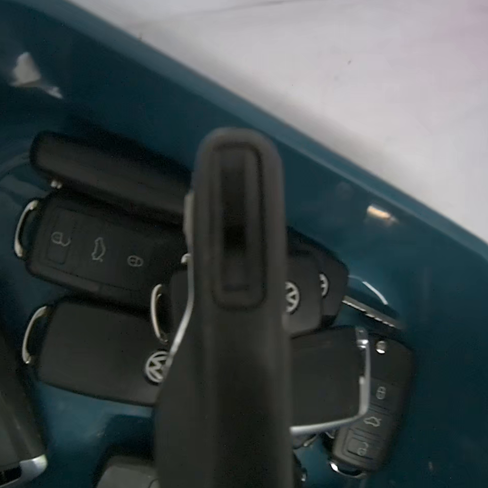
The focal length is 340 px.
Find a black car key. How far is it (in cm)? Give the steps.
Location: (102, 252)
Endpoints: (83, 291), (111, 206)
Size in the image = √((111 - 83)² + (291 - 206)²) = 89 px
Physical size ≈ 3.1 cm
Depth = focal length × physical size / size in the image = 340 × 3.1 / 89 = 11.8 cm
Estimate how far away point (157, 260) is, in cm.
13.0
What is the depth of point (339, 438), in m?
0.163
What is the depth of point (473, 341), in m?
0.151
